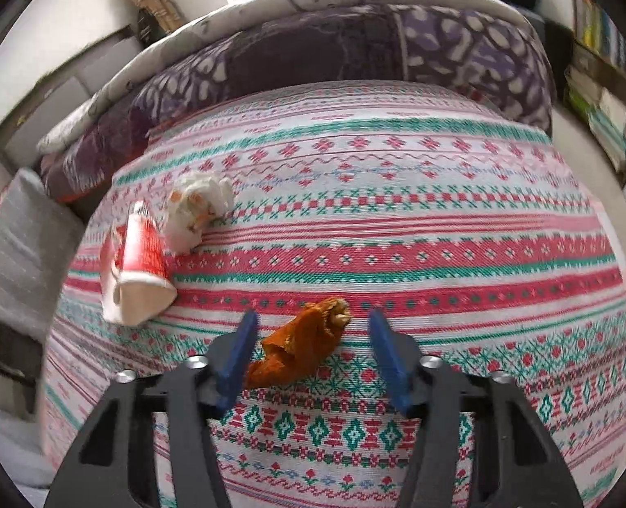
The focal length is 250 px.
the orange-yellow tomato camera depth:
can't see any orange-yellow tomato
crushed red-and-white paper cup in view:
yes
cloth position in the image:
<438, 251>
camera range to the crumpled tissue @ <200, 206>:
16.2cm
